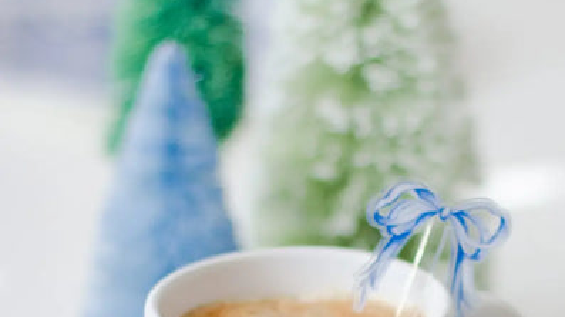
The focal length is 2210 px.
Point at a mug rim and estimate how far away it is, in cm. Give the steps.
Position in the image: (263, 253)
Edges: (147, 302), (451, 310)
Size in the image = √((451 − 147)² + (310 − 302)²) = 304 px
True size ≈ 8.3 cm
Distance from the camera = focal length × true size / size in the image = 2210 × 8.3 / 304 = 60.3 cm
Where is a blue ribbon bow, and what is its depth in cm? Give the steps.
Position in the image: (460, 232)
Edges: (367, 219), (500, 242)
Size in the image = √((500 − 367)² + (242 − 219)²) = 135 px
True size ≈ 3.7 cm
Distance from the camera = focal length × true size / size in the image = 2210 × 3.7 / 135 = 60.6 cm
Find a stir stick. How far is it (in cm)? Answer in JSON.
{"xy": [413, 273], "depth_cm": 61.9}
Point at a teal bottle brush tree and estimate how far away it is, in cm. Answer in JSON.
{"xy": [150, 228], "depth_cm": 73.1}
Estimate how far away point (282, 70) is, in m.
0.791
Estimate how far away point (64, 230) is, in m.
0.982
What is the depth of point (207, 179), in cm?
73.5
